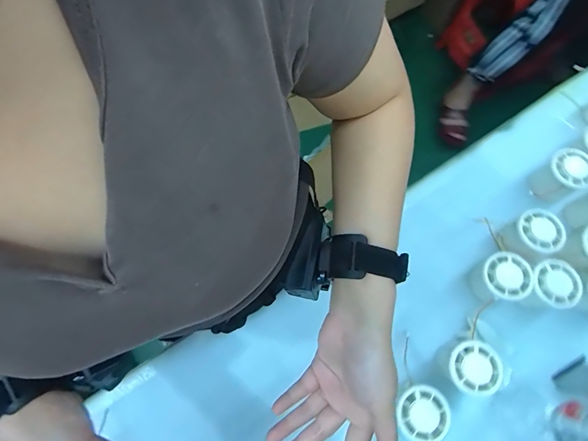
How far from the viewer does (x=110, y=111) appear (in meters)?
0.125

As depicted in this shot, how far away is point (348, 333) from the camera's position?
25.0 centimetres

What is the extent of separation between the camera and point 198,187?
0.506 feet

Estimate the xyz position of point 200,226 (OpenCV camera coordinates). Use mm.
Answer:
(-45, 3, 165)

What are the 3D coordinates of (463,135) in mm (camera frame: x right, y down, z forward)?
(637, -320, 1288)

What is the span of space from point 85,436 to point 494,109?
1.462 m

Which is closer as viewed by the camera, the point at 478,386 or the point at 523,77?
the point at 478,386

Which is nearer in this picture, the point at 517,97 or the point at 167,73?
the point at 167,73

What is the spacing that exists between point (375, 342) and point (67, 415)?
0.238m

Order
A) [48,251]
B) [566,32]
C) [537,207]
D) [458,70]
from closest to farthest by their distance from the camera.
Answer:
1. [48,251]
2. [537,207]
3. [566,32]
4. [458,70]

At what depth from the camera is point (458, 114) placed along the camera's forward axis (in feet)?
4.250

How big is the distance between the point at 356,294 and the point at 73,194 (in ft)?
0.616

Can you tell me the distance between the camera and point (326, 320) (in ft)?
0.881

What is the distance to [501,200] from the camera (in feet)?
1.517

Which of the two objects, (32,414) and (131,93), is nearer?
(131,93)

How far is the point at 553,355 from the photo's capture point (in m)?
0.426

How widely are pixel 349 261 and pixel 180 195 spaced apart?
148 mm

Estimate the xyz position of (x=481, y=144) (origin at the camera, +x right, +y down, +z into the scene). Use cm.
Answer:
(28.8, -11.7, 52.6)

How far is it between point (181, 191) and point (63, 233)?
6.1cm

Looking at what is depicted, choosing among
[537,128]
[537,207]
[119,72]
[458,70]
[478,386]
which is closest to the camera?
[119,72]

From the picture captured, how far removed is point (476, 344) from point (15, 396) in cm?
43.1

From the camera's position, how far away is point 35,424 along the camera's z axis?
245 mm

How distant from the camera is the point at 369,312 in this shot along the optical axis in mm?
246
